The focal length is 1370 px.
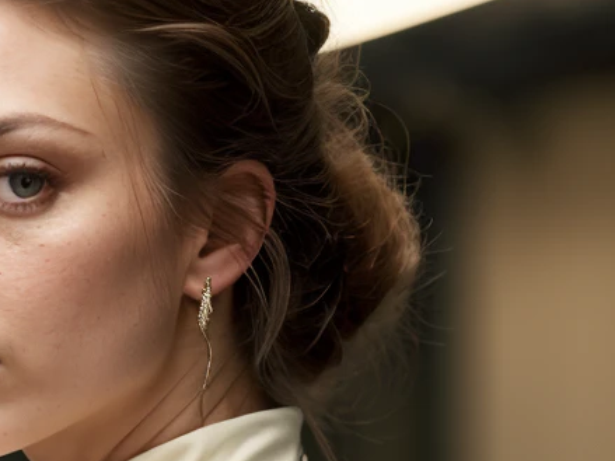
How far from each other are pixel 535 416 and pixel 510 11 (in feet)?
4.28

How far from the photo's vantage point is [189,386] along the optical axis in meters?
1.00

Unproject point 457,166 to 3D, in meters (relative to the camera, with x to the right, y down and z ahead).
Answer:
(0.44, -0.19, 4.08)

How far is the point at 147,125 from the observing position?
0.94m

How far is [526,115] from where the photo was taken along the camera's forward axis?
4.20 metres

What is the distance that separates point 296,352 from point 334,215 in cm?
12

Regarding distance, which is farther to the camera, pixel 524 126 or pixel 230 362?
pixel 524 126

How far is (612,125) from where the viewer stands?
4.10 meters

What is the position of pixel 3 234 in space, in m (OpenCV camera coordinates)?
(-0.20, 0.00, 0.90)

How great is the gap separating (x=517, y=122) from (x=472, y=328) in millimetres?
639

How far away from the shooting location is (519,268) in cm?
422

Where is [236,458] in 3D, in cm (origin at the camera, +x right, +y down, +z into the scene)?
(-5, 16, 95)

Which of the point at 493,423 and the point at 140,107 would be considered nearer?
the point at 140,107

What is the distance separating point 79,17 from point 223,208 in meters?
0.18

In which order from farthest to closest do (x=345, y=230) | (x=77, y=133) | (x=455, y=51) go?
(x=455, y=51) → (x=345, y=230) → (x=77, y=133)

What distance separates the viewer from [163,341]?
0.96 metres

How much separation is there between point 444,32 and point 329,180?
8.20 ft

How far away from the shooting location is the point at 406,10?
11.2ft

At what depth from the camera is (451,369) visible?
4.15 m

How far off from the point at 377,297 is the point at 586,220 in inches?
120

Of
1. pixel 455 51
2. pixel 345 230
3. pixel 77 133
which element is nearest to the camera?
pixel 77 133

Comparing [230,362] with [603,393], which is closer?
[230,362]

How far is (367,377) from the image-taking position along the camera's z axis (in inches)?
132
